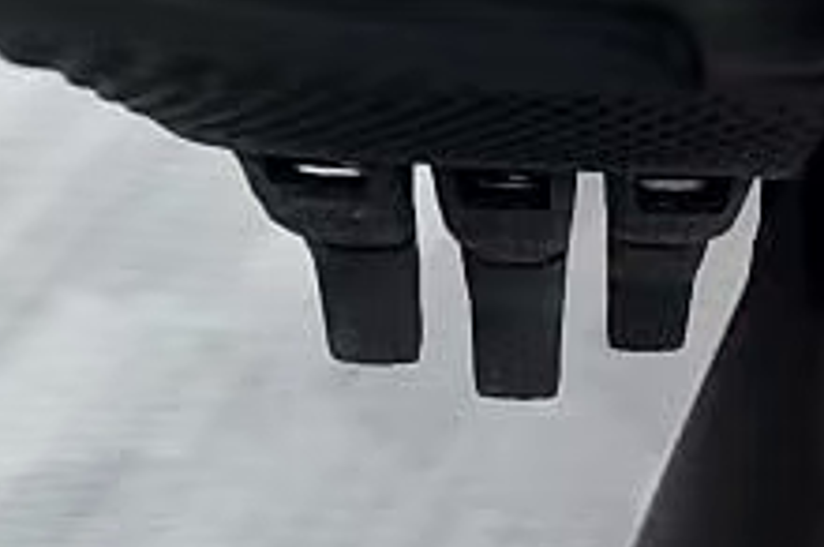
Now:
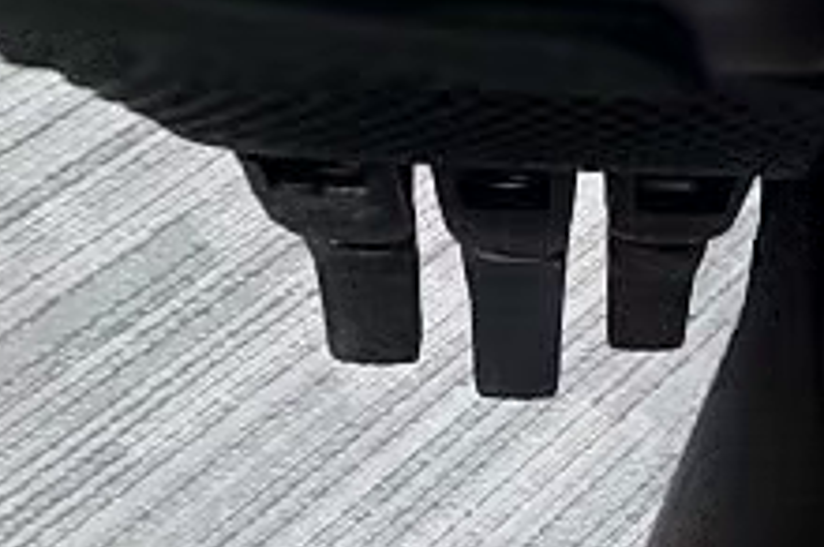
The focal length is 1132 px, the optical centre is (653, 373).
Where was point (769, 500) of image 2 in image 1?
on the gripper
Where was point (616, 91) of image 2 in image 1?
on the gripper
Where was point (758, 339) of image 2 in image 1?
on the gripper
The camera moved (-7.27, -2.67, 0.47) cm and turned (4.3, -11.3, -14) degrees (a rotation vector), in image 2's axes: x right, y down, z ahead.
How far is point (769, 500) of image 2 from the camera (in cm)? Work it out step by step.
In image 1: it moves with the camera, so can't triangulate
Estimated depth ≈ 7.6 cm
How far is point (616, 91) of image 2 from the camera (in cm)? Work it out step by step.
In image 1: it moves with the camera, so can't triangulate
Estimated depth ≈ 6.9 cm
